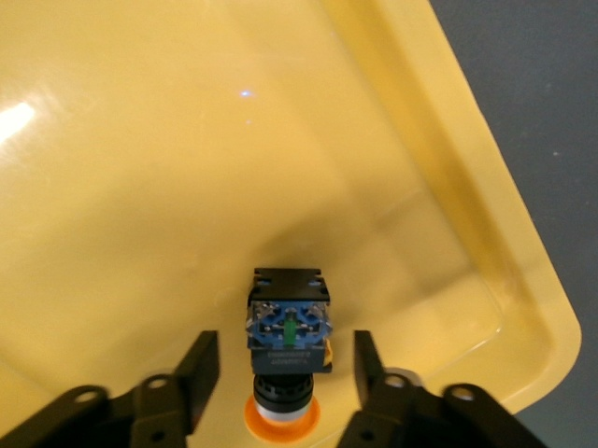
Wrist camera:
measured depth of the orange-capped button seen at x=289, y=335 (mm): 155
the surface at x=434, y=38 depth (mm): 129
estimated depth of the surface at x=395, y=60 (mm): 137
